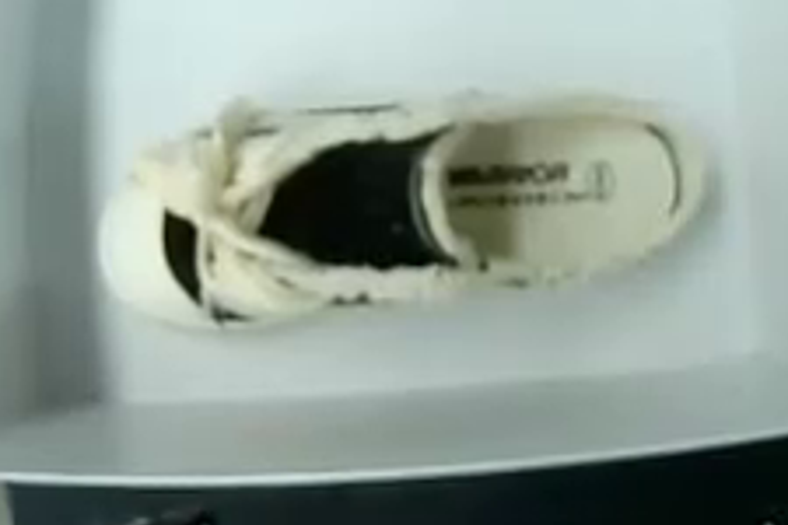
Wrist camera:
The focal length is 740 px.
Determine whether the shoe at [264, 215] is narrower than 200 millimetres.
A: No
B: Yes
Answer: B: Yes
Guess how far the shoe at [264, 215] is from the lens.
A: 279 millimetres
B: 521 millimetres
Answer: A: 279 millimetres
